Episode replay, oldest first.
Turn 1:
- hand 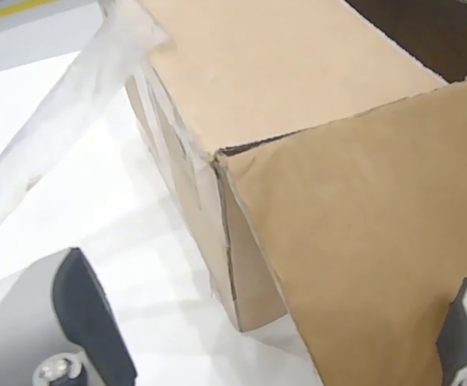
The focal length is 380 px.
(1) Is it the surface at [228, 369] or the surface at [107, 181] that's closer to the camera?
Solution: the surface at [228, 369]
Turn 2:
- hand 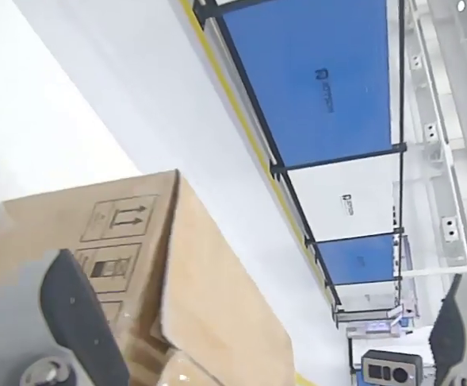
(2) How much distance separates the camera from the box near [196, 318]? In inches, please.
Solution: 9.3 inches
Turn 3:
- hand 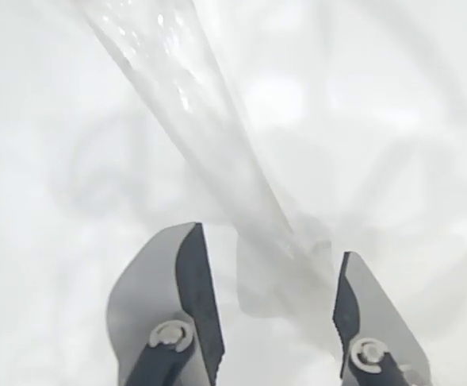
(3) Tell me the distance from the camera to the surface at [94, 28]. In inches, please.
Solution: 5.4 inches
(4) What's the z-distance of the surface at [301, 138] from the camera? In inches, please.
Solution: 5.2 inches
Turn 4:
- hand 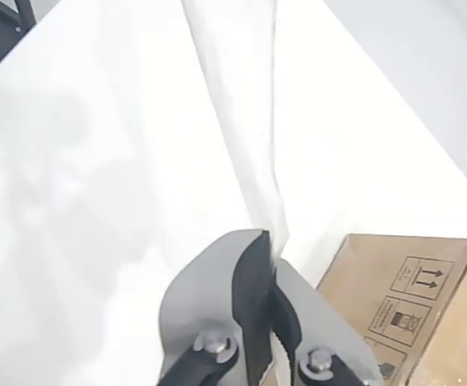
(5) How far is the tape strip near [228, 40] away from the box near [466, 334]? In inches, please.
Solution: 9.7 inches
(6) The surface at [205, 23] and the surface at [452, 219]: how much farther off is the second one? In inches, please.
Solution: 13.6 inches
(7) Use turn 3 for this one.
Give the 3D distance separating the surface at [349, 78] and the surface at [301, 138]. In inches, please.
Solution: 0.9 inches
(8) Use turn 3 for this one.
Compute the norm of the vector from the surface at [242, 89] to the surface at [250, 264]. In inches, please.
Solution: 2.6 inches
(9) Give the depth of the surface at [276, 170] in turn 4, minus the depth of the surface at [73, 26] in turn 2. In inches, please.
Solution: -39.4 inches
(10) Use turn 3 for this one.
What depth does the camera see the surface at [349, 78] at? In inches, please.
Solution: 4.8 inches
